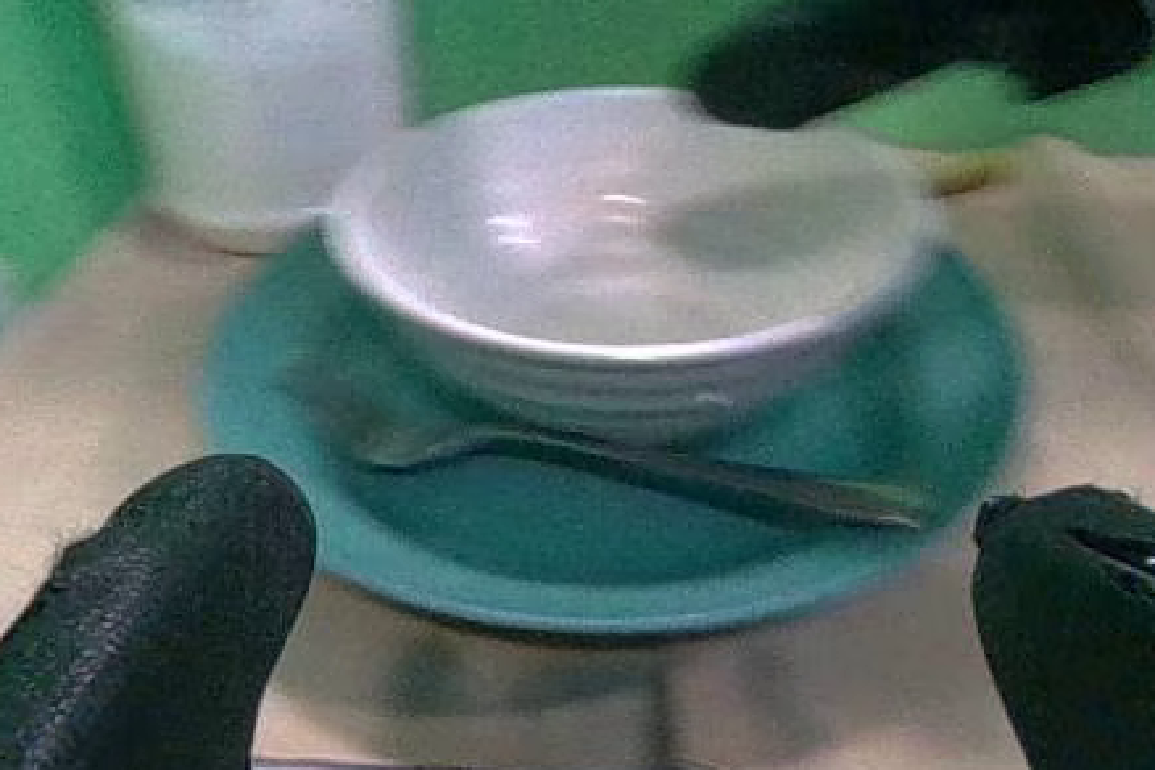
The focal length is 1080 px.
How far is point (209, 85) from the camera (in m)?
0.379
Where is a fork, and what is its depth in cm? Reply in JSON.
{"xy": [373, 433], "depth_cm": 29.9}
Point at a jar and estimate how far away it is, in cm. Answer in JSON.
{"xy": [251, 11], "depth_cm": 36.9}
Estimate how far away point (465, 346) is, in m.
0.249
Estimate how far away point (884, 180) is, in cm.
30.6
